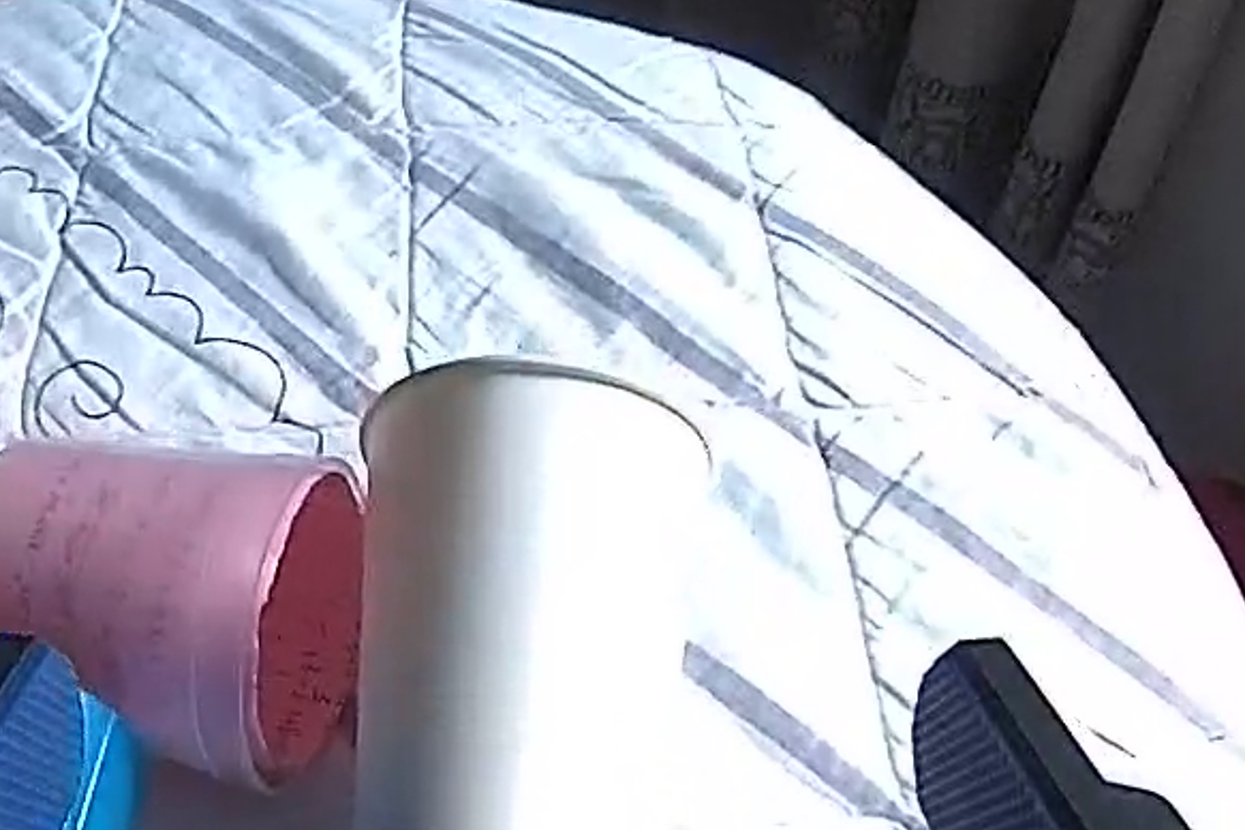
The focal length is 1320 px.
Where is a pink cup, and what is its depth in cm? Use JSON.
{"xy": [200, 585], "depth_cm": 21.7}
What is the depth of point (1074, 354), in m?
0.336
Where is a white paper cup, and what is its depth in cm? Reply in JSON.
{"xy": [533, 497], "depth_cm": 22.3}
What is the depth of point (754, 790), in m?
0.248
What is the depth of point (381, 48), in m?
0.402
